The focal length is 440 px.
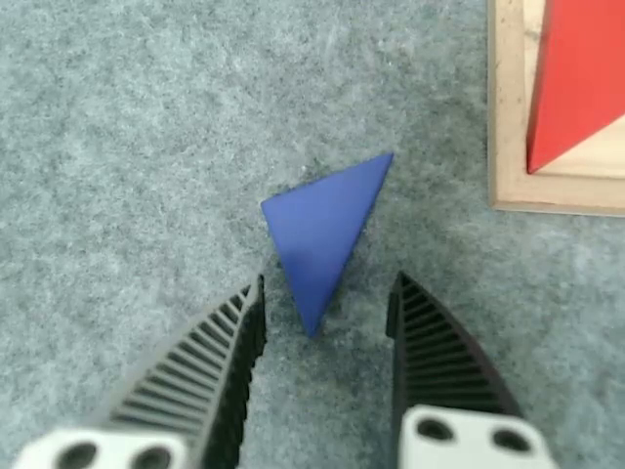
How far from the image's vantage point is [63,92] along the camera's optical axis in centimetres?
13.9

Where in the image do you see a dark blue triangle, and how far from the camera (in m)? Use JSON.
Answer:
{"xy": [322, 230], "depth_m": 0.126}

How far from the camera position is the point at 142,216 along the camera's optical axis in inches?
5.32

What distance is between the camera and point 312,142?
13.6 cm

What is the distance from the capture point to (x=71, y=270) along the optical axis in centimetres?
13.4

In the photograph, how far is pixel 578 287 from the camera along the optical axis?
13.1 cm

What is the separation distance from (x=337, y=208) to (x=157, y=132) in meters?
0.06

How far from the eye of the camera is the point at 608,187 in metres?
0.13

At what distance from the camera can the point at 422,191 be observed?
5.29 inches

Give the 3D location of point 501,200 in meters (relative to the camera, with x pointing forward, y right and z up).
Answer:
(0.132, 0.059, 0.008)

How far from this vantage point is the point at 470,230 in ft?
0.44

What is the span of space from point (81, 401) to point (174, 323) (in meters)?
0.04

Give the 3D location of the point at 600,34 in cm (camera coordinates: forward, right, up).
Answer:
(13.2, 8.9, 5.8)

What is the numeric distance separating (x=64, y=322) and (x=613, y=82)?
178mm

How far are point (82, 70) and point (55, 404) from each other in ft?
0.33
